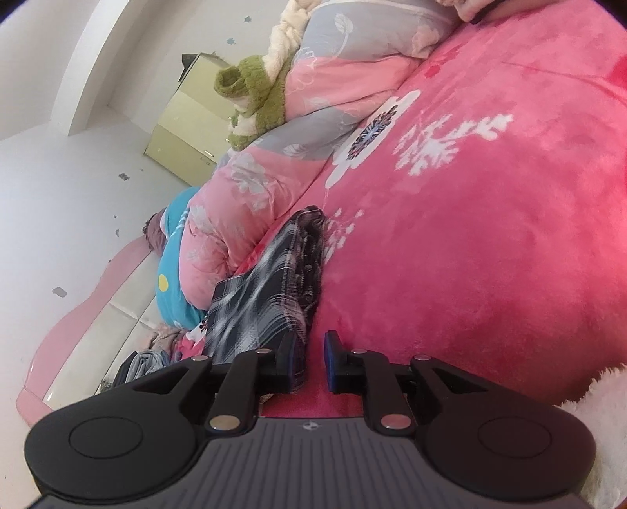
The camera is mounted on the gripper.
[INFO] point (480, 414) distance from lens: 0.05 m
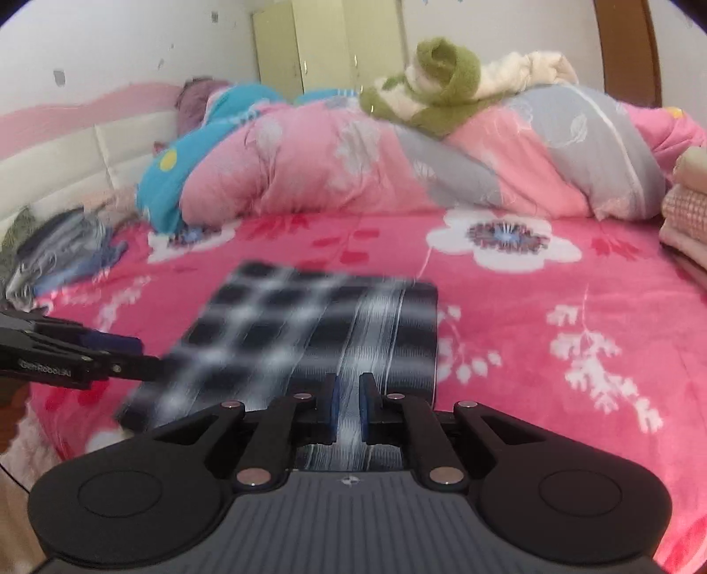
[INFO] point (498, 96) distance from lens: 0.47 m
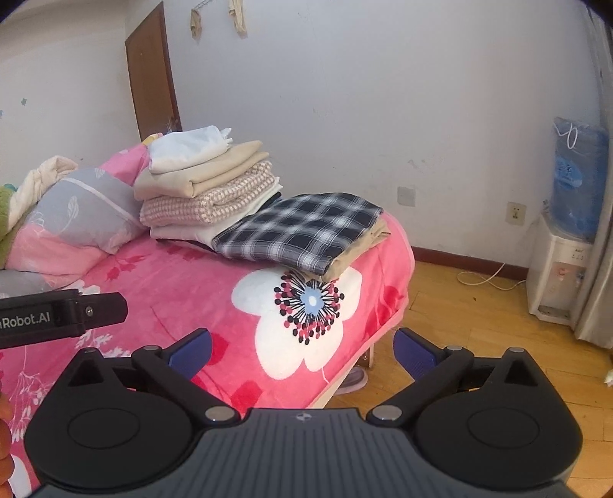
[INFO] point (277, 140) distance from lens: 1.53 m
